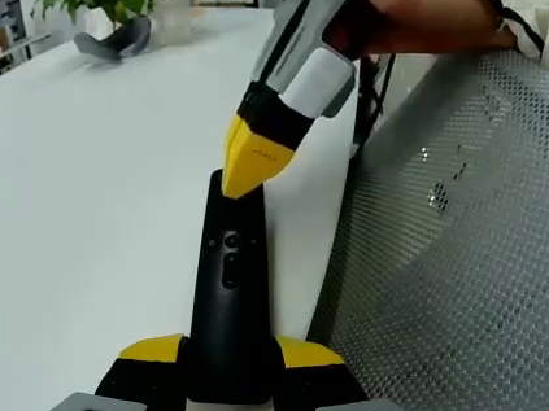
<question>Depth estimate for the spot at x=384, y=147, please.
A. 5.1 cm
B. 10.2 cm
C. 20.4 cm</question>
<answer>C.</answer>
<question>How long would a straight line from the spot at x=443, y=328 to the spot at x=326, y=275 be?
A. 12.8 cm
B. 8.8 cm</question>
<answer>B.</answer>
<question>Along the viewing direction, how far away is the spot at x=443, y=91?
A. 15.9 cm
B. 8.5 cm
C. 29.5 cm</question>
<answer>A.</answer>
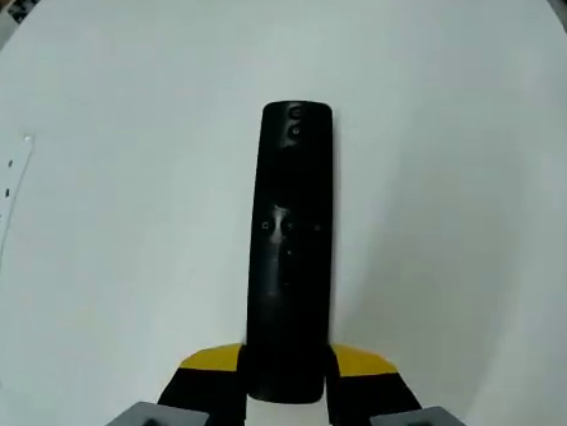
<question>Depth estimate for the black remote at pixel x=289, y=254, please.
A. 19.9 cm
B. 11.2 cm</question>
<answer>B.</answer>
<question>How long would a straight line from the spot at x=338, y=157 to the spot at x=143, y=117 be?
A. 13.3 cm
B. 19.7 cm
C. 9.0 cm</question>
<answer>A.</answer>
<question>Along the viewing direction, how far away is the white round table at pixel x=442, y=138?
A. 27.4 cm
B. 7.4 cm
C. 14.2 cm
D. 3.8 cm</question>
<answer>C.</answer>
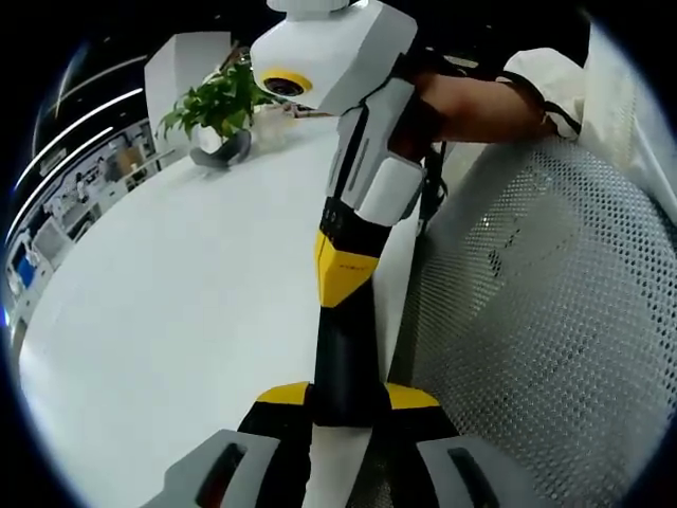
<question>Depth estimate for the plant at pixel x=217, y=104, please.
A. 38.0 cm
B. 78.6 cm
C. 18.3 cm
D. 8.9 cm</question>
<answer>A.</answer>
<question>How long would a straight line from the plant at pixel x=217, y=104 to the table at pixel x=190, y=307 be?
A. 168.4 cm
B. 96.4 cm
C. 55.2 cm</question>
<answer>C.</answer>
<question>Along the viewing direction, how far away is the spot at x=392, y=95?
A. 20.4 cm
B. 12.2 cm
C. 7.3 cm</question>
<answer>C.</answer>
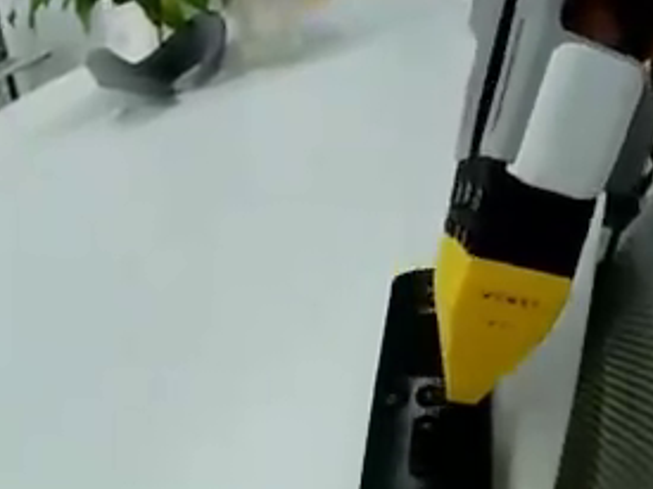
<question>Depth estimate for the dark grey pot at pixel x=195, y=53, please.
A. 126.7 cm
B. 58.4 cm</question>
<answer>B.</answer>
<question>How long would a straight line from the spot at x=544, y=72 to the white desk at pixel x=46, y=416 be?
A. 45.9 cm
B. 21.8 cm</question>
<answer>B.</answer>
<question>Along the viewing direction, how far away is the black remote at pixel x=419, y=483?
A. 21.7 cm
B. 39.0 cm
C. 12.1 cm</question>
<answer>C.</answer>
